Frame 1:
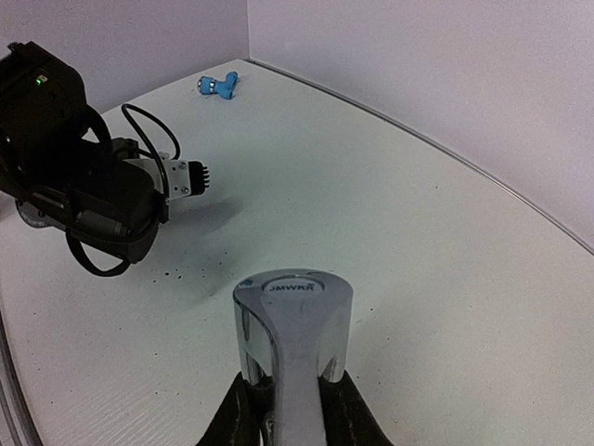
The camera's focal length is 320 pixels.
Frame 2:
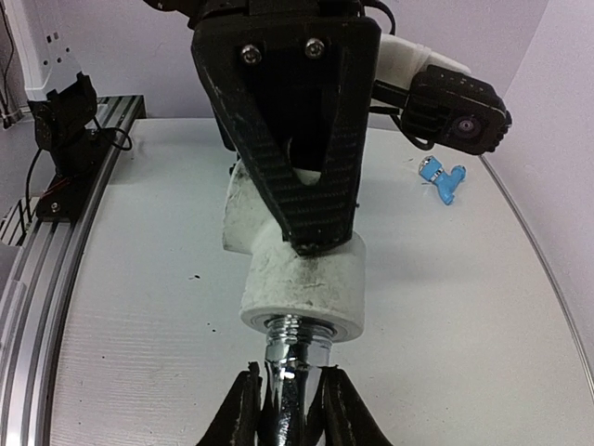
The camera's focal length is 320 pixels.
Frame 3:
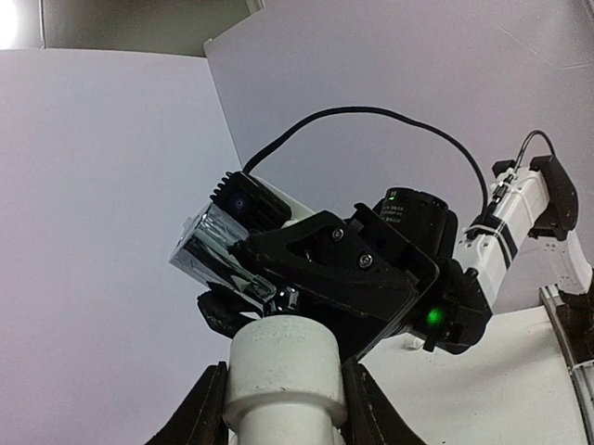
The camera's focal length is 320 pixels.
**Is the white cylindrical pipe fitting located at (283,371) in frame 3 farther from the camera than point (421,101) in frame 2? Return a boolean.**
false

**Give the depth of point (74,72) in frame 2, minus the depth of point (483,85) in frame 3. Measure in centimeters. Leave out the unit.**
-28.1

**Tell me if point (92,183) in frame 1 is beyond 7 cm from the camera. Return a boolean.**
true

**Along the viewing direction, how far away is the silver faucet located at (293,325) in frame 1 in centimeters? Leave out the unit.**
6.7

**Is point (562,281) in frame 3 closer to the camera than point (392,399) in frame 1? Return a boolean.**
false

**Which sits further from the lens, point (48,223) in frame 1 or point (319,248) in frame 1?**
point (319,248) in frame 1

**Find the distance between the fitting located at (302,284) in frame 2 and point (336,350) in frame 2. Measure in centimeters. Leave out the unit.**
26.7

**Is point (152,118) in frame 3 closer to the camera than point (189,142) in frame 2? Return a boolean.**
false

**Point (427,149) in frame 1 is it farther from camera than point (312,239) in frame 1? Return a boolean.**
true

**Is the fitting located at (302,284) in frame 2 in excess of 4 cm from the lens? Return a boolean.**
true

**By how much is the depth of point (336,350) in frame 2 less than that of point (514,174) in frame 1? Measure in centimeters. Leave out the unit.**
15.1

